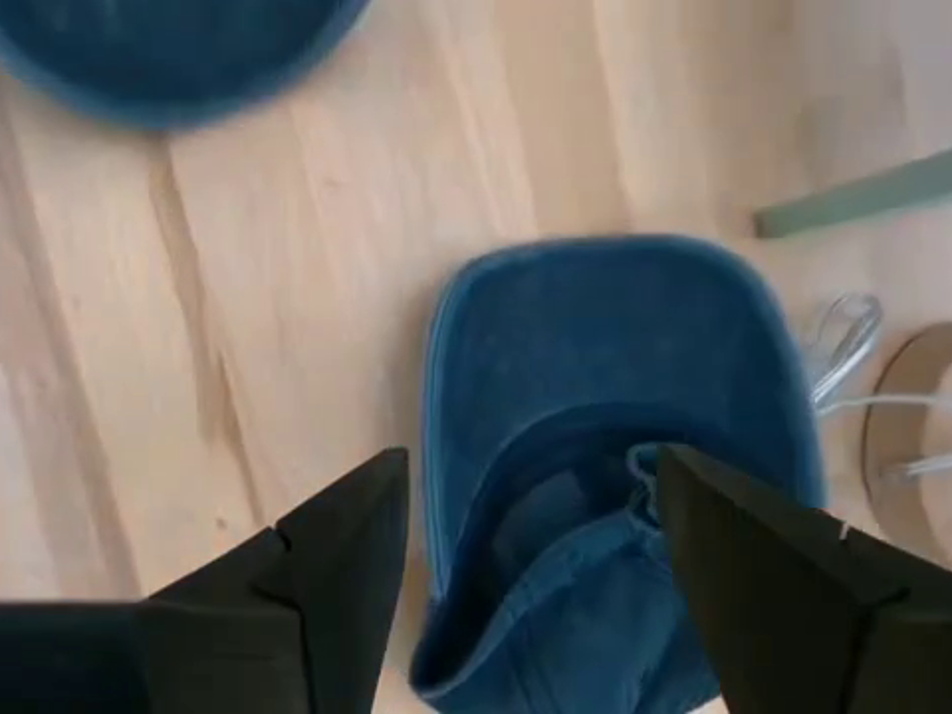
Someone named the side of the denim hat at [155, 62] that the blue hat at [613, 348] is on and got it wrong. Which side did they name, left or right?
Left
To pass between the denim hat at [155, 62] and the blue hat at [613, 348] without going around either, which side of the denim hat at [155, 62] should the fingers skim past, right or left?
Right
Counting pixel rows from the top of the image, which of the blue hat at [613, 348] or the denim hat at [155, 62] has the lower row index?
The denim hat
